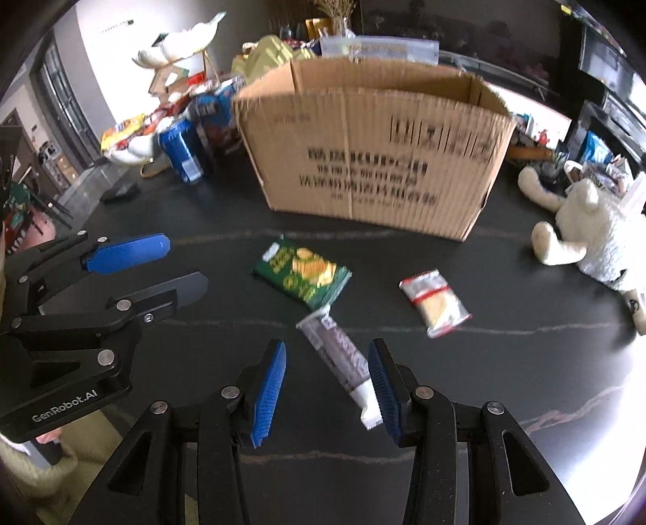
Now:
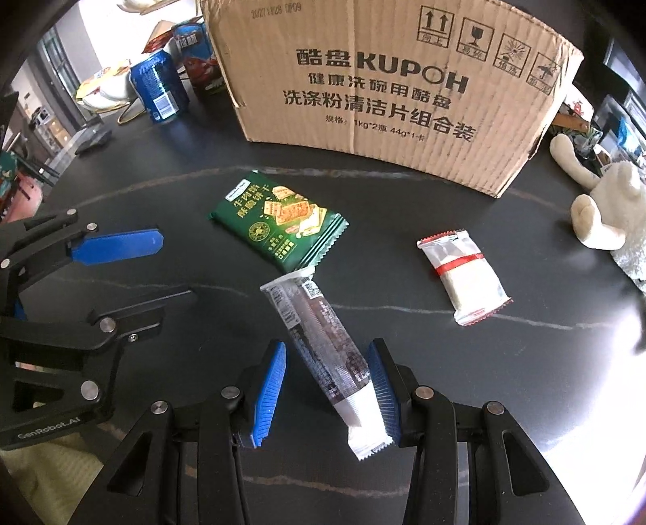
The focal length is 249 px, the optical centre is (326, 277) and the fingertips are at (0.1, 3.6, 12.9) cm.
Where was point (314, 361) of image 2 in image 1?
[333, 367]
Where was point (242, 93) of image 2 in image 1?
[267, 173]
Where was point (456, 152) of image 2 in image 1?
[426, 213]
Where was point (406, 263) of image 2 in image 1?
[392, 298]
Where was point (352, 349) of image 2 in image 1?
[358, 356]
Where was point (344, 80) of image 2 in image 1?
[342, 170]
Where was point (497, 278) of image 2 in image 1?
[460, 301]
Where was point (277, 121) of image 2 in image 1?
[295, 196]
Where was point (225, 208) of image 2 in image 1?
[263, 266]
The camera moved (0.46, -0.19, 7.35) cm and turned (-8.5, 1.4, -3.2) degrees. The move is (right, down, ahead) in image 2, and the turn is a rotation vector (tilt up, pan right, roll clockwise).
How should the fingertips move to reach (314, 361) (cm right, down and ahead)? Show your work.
In image 1: (333, 367)
Lens distortion: small
With the camera's turn undone = (333, 367) rotated by (8.5, -1.4, 3.2) degrees = (323, 327)
Disparity in y = 327 - 361 = -34 px
Pixels from centre = 327 - 277 = 50 px
Depth = (focal length * move down - pixels from centre * move ahead) / disparity = (249 * (-0.19) - 50 * 7.35) / (-34) = (-47.31 - 367.5) / (-34) = -414.81 / (-34) = 12.2 cm
Right of the camera = (x - centre x) * depth / focal length = (314 - 326) * 12.2 / 249 = -0.6 cm
Down from the camera = (y - centre y) * depth / focal length = (361 - 277) * 12.2 / 249 = 4.1 cm
From the fingertips = (right, down, depth) - fingertips = (-0.6, 4.1, 12.2) - (0.1, 3.6, 12.9) = (-0.7, 0.5, -0.7) cm
Would the fingertips close on that exact spot? yes
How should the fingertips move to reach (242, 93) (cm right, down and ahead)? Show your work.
In image 1: (267, 173)
Lens distortion: too large to triangulate
Estimated depth: about 14.6 cm
Right of the camera: about -6.5 cm
Down from the camera: about -14.4 cm
From the fingertips = (right, down, depth) - fingertips = (-6.5, -14.4, 14.6) - (0.1, 3.6, 12.9) = (-6.6, -18.0, 1.7) cm
Would the fingertips close on that exact spot? no
